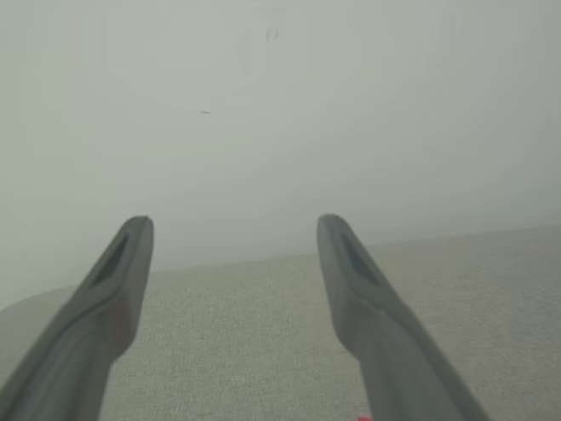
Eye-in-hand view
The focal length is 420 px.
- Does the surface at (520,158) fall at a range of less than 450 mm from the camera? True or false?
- false
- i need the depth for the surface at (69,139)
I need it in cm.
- It's 59.1 cm away.
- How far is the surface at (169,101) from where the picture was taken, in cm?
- The depth is 57.8 cm.
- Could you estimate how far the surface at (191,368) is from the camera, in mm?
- It's roughly 340 mm from the lens.
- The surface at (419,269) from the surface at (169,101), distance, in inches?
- approx 15.4 in
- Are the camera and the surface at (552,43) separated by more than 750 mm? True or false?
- false
